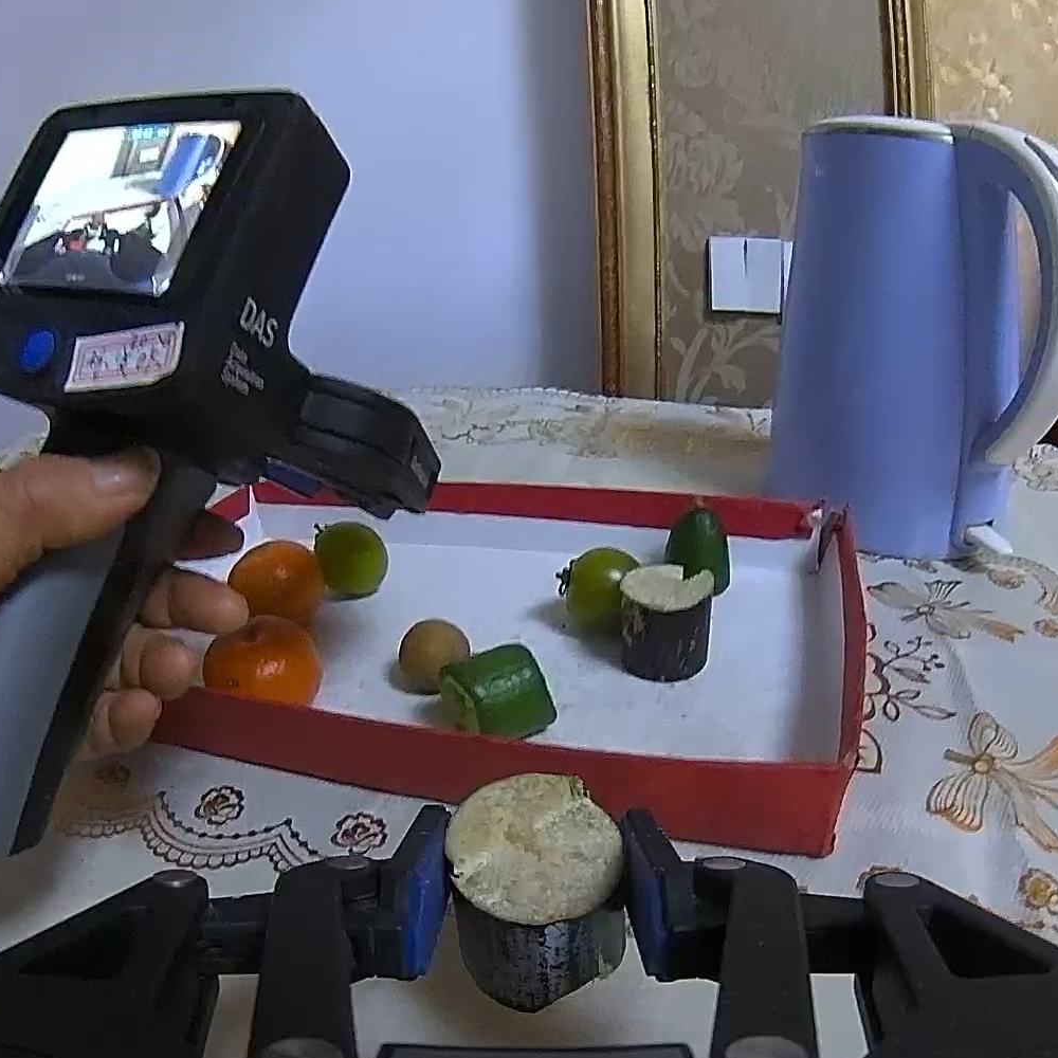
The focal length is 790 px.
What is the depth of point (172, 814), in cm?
24.3
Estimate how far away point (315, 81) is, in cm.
81.8
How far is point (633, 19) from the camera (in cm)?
67.9
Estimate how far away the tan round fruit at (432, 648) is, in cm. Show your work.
True size: about 2.8 cm
Edges: (404, 681), (454, 625)
Size in pixels = sqrt((454 - 404)^2 + (681 - 625)^2) = 75 px
Depth = focal length * true size / size in pixels = 790 * 2.8 / 75 = 29.5 cm
